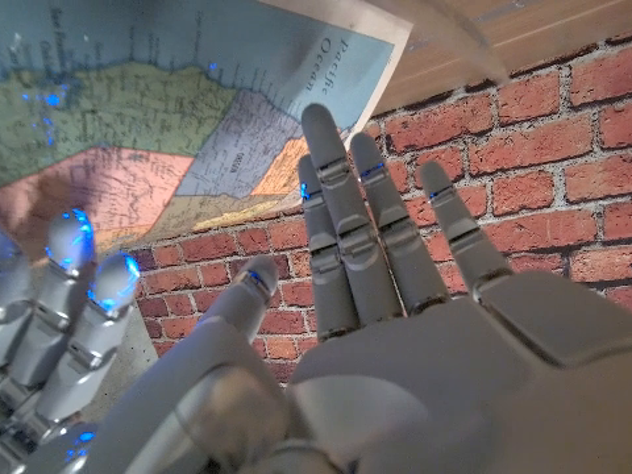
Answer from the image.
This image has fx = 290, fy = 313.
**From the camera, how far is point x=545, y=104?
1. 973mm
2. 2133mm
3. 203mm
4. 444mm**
4.

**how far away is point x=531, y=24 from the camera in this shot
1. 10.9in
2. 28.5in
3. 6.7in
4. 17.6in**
1.

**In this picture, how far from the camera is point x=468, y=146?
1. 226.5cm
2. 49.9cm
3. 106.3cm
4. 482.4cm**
2.

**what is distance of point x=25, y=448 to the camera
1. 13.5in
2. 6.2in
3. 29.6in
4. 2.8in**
2.

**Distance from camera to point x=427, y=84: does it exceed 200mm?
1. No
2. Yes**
2.

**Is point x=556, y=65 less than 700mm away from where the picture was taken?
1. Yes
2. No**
1.

